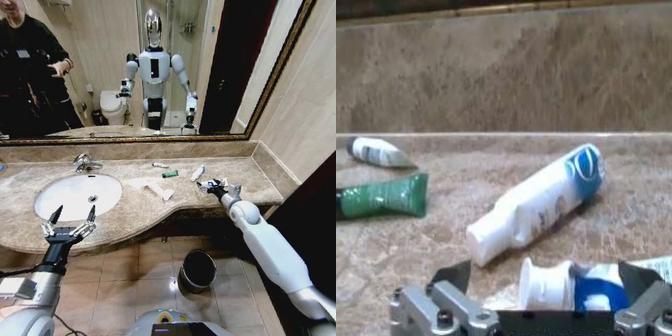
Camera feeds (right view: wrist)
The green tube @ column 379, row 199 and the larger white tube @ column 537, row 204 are 17 cm apart.
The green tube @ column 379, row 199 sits 34 cm from the camera.
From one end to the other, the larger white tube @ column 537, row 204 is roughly 14 cm.
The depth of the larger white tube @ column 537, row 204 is 29 cm.
